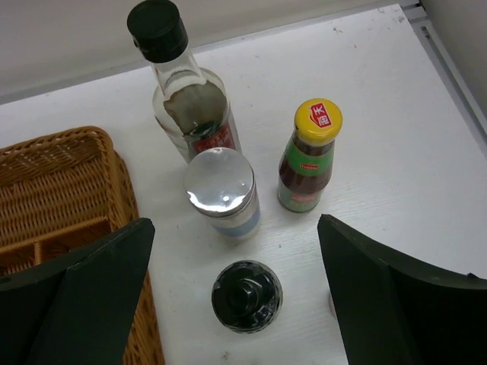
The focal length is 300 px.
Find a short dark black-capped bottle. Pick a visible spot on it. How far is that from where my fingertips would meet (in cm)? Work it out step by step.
Where the fingertips would meet: pixel (234, 224), depth ~ 14.9 cm
Short dark black-capped bottle: pixel (247, 295), depth ~ 23.4 cm
Ahead = object depth - fingertip depth = 23.4 - 14.9 = 8.5 cm
Right of the fingertips ~ 0.7 cm
Down from the fingertips ~ 6.7 cm
Distance = sqrt(ahead**2 + right**2 + down**2) = sqrt(8.5**2 + 0.7**2 + 6.7**2) = 10.8 cm
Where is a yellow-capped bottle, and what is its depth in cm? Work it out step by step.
Location: (308, 156)
Edges: (284, 149), (332, 161)
Size in the image = sqrt((332 - 284)**2 + (161 - 149)**2) = 49 px
Actual size ~ 4.1 cm
Depth = focal length * actual size / size in the image = 300 * 4.1 / 49 = 25.1 cm
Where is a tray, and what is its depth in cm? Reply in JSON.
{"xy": [69, 191], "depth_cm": 40.2}
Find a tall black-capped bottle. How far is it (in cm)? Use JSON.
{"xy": [183, 84], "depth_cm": 20.8}
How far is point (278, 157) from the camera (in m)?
0.40
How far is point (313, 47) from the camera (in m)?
0.46
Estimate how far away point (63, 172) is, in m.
0.41
